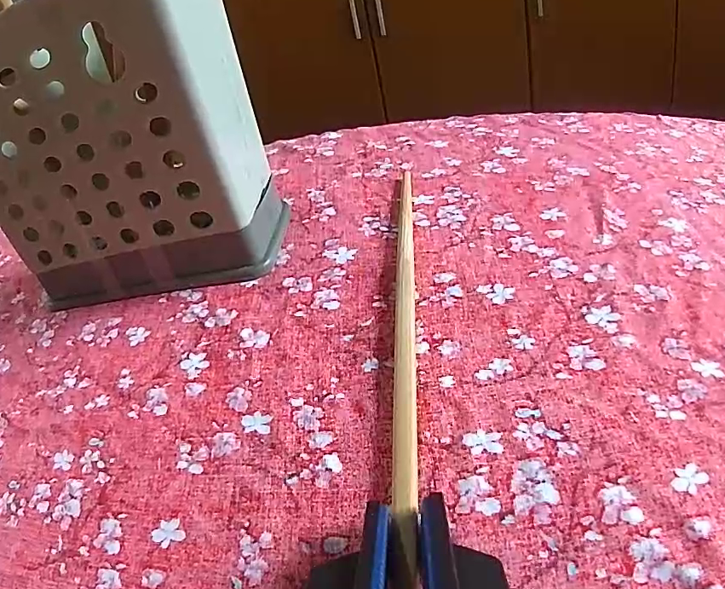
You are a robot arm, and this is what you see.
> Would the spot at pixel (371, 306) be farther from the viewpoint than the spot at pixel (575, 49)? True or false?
False.
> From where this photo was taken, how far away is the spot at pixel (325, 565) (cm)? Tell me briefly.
Depth: 9.2 centimeters.
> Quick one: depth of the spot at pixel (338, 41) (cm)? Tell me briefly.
Estimated at 117.5 centimeters.
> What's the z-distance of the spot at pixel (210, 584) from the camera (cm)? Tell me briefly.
Roughly 11.8 centimeters.
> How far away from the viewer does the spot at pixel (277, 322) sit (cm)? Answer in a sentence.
It's 19.2 centimeters away.
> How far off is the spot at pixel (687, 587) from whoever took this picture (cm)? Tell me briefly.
Maybe 9.1 centimeters.
